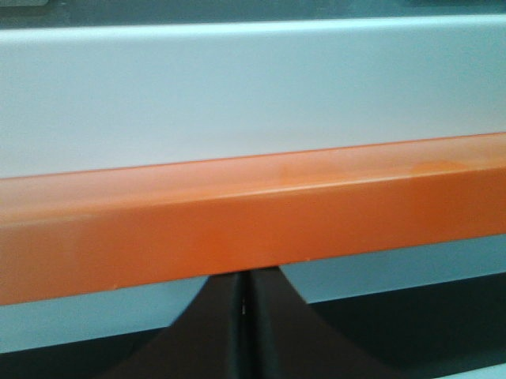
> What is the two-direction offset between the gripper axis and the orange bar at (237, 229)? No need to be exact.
2 mm to the left and 25 mm up
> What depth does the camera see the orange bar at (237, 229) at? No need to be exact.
94 mm
